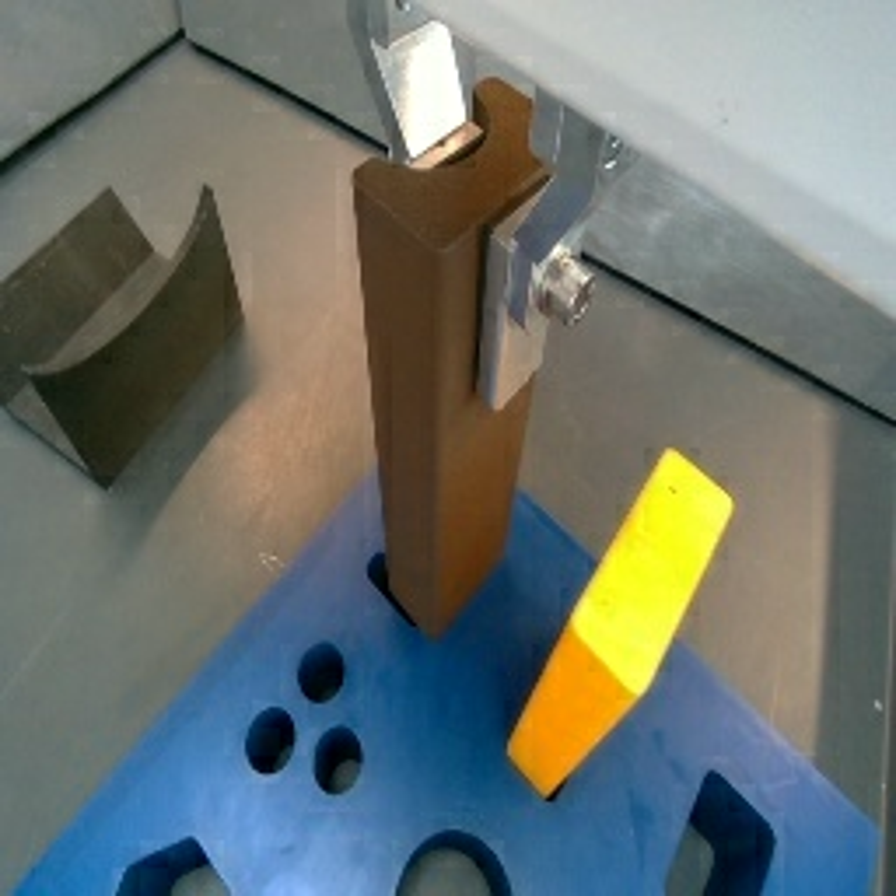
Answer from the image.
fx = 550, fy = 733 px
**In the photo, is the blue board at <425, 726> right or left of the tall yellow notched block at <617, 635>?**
left

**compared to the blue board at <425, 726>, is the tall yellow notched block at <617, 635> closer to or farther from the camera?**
closer

